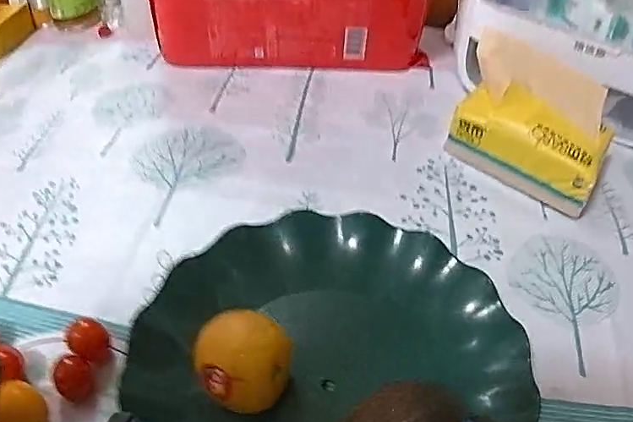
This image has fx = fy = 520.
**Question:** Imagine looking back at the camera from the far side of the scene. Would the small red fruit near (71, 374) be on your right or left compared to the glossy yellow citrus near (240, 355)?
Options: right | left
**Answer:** right

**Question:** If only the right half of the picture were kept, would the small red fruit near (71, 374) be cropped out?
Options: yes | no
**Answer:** yes

